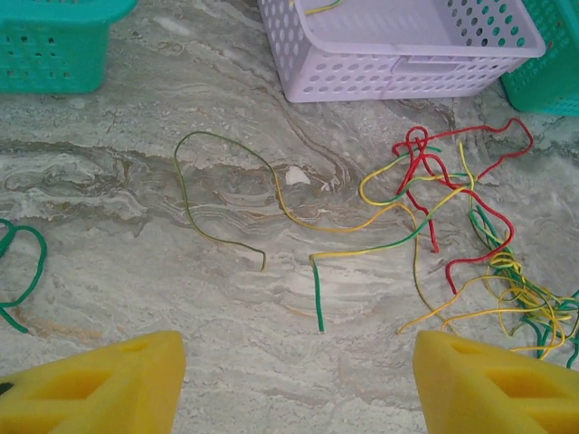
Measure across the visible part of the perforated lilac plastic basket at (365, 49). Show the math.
Physical size ≈ 25.5 cm
Edge pixels: (272, 51), (544, 51)
Size in pixels = 544 − 272 = 272 px
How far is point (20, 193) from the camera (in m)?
0.236
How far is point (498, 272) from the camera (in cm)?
33.1
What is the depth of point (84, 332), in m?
0.221
